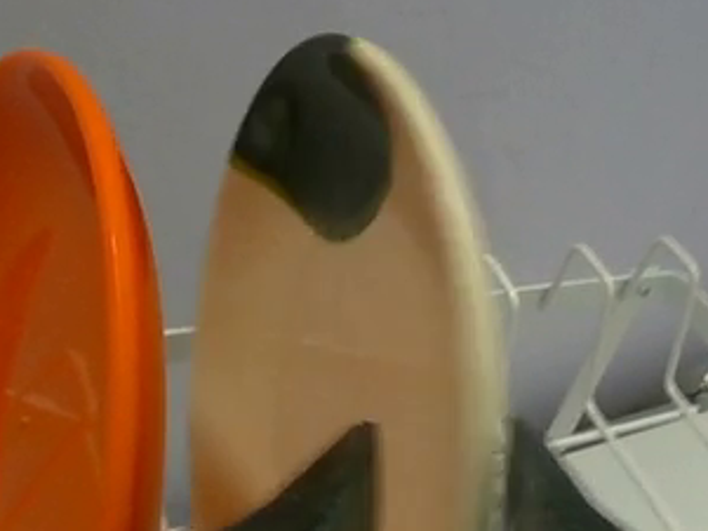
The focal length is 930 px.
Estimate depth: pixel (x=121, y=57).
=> Somewhere near 339 millimeters.
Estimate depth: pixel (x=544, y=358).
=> Somewhere near 586 millimeters.
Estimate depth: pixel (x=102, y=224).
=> Somewhere near 130 millimeters.
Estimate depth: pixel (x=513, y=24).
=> Somewhere near 404 millimeters.
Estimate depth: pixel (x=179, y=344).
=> Somewhere near 266 millimeters.
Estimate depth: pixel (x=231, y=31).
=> Somewhere near 351 millimeters.
